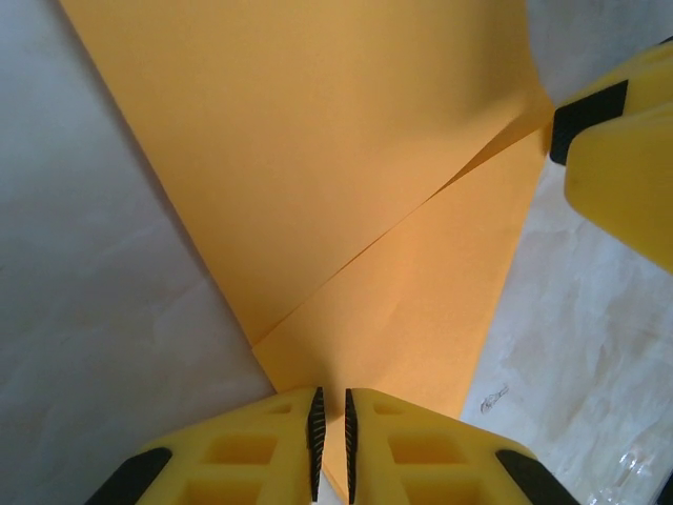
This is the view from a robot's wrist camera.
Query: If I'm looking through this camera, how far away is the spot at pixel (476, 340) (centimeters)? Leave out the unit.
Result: 12.3
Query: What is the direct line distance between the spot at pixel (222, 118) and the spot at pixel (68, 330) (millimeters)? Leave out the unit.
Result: 42
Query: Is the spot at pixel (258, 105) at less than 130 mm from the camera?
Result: Yes.
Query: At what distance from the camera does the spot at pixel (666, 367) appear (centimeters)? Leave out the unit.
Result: 22.5
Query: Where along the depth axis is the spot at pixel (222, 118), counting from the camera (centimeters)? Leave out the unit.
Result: 6.9
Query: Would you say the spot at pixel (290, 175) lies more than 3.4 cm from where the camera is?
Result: Yes.
